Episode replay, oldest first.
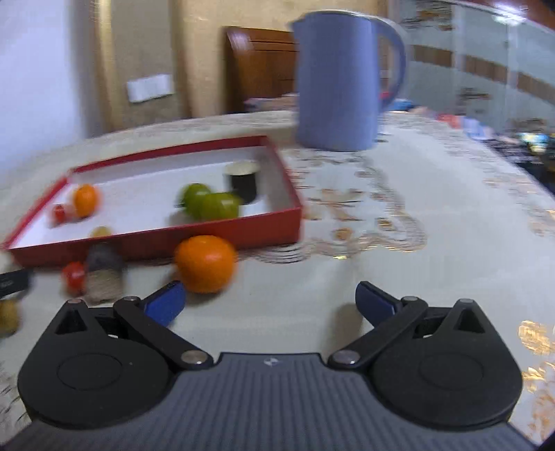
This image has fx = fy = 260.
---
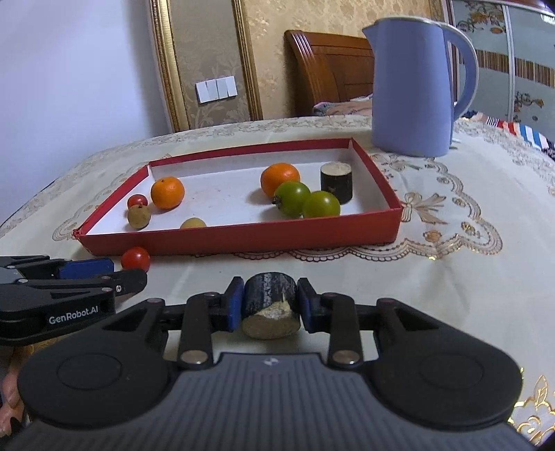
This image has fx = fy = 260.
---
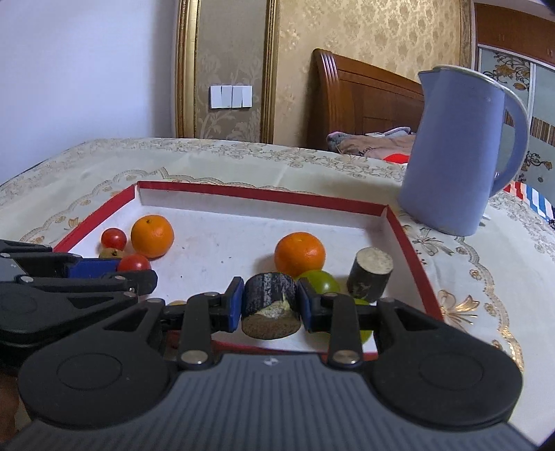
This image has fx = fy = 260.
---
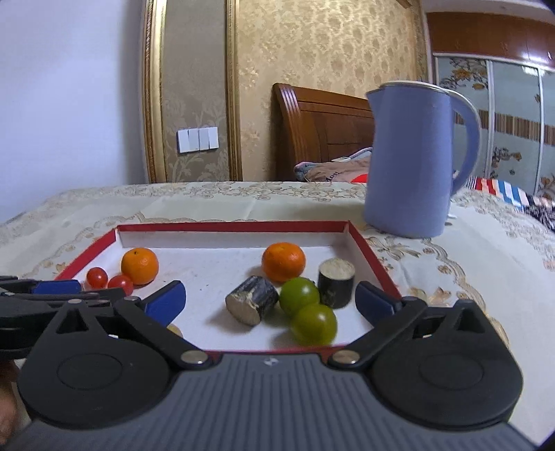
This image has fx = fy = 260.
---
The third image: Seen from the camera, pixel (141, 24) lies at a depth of 26.1 inches.
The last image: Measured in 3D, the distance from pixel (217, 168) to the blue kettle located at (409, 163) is 34.3 inches.
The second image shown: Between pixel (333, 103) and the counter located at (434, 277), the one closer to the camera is the counter located at (434, 277).
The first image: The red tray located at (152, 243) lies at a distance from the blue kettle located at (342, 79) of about 13.4 inches.
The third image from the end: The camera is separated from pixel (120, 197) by 12.2 inches.
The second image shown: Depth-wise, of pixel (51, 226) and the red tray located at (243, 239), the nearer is the red tray located at (243, 239).
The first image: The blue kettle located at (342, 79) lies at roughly 13.3 inches from the camera.
